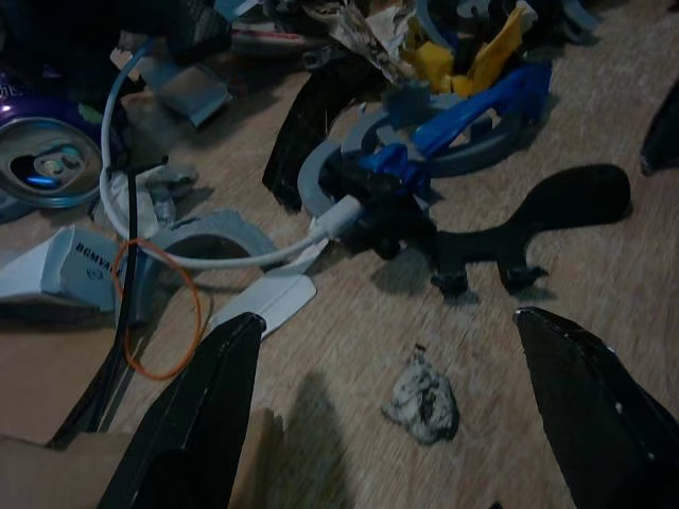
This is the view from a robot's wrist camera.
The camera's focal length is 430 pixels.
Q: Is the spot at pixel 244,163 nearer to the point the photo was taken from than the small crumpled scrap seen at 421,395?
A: No.
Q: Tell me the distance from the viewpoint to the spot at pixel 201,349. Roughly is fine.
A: ~84 mm.
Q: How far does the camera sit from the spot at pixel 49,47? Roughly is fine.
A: ~202 mm.
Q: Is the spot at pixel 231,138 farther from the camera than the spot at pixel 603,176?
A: Yes.
